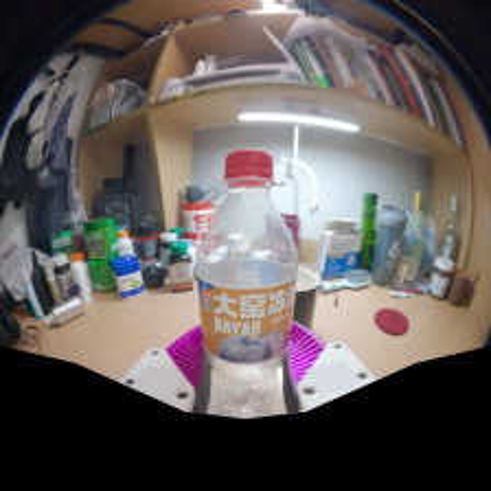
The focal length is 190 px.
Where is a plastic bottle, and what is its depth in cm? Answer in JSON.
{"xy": [246, 297], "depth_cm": 7.9}
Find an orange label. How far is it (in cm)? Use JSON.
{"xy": [242, 325], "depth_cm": 8.2}
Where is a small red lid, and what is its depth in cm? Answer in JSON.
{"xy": [240, 165], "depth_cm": 8.8}
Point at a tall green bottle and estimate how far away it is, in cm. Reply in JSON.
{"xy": [367, 226], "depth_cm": 49.6}
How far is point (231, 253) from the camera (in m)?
0.08
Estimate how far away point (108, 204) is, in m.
0.50
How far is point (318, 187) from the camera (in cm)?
68.7
